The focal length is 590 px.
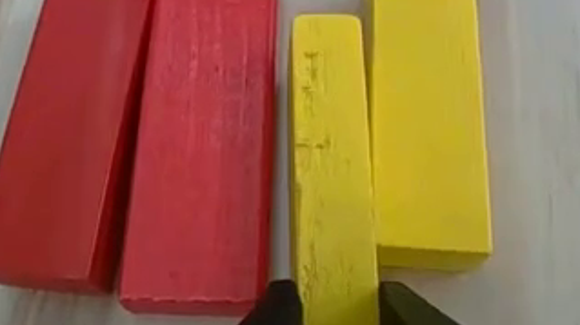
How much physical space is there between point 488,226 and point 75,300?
0.088m

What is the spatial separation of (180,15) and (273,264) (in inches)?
2.39

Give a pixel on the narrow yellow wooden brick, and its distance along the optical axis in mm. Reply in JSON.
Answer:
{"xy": [333, 187], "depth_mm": 111}

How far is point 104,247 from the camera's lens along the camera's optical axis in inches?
4.65

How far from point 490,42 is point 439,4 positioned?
0.084ft

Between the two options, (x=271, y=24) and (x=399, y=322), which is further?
(x=271, y=24)

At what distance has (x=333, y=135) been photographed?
0.380 feet

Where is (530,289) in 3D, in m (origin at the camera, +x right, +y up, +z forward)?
(0.054, -0.028, 0.129)

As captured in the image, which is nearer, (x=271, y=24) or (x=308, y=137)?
(x=308, y=137)

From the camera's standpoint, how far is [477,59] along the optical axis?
0.443ft

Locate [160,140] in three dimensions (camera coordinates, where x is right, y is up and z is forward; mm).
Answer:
(-27, 4, 125)

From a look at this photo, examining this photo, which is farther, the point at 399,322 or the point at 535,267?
the point at 535,267

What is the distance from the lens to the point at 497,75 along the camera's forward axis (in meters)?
0.154

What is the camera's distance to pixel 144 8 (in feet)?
0.458

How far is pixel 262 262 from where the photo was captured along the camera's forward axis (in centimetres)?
11.6

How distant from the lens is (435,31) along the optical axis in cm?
13.7

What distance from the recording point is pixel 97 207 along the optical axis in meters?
0.118

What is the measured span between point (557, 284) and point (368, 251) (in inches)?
2.14
